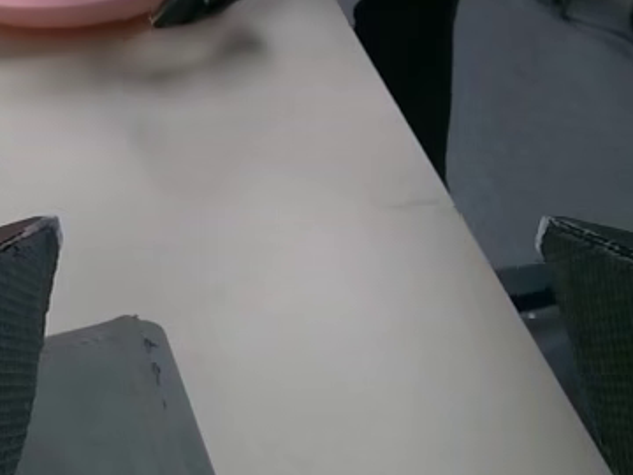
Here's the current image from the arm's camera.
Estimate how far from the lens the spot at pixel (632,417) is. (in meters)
0.086
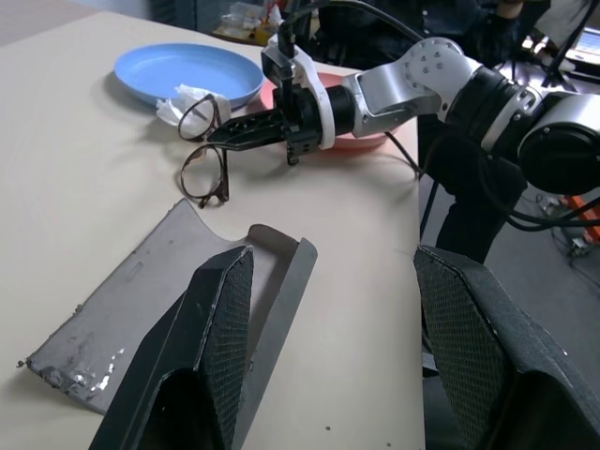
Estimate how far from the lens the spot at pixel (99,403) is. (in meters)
0.203
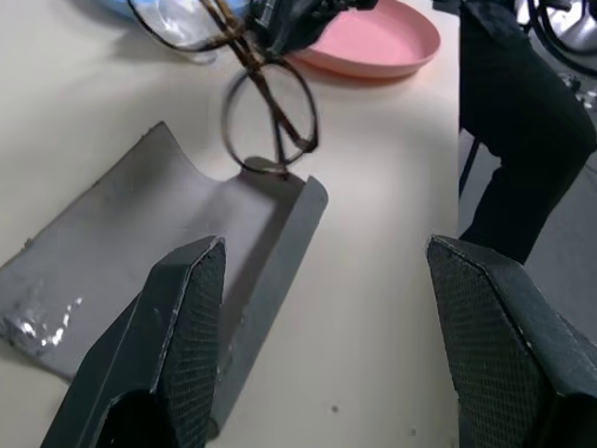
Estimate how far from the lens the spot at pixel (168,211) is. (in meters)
0.271
